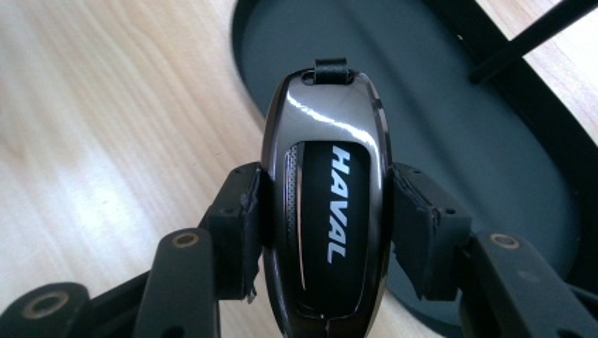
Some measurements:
Q: Depth to the point at column 483, row 259, please. Use cm. No need to be exact. Use a full sentence.
A: The camera depth at the point at column 483, row 259 is 6 cm.
Q: Please compute the straight-line distance between the point at column 351, row 190 and the point at column 452, row 157. Use cm. No need to be exact. Use a full sentence.
A: The distance of the point at column 351, row 190 from the point at column 452, row 157 is about 16 cm.
Q: For my depth test, please say which of the point at column 591, row 230 and the glossy key fob @ column 325, row 196 is the farther object. Use a full sentence.
A: Out of the point at column 591, row 230 and the glossy key fob @ column 325, row 196, the one further from the camera is the point at column 591, row 230.
Q: How far is the point at column 452, row 157 from me, looking through this camera in cm? No need to be exact. Use a full sentence.
A: The point at column 452, row 157 sits 21 cm from the camera.
Q: If you measured straight from the glossy key fob @ column 325, row 196 to the point at column 200, row 79 with a ruler, what would you get in cm? No need to be exact. Reply in plain English.
A: Straight-line distance, the glossy key fob @ column 325, row 196 to the point at column 200, row 79: 18 cm.
Q: Which is the more distant of the point at column 351, row 190 and the point at column 200, row 79? Use a full sentence.
A: Seen from the camera, of the point at column 351, row 190 and the point at column 200, row 79 the further one is the point at column 200, row 79.
Q: Depth to the point at column 453, row 172, please. Use cm. No need to be exact. Use a full sentence.
A: The distance from the camera to the point at column 453, row 172 is 21 cm.
Q: Estimate depth: the point at column 217, row 35. Use cm. No need to be exact. Use a full sentence.
A: The camera is separated from the point at column 217, row 35 by 23 cm.
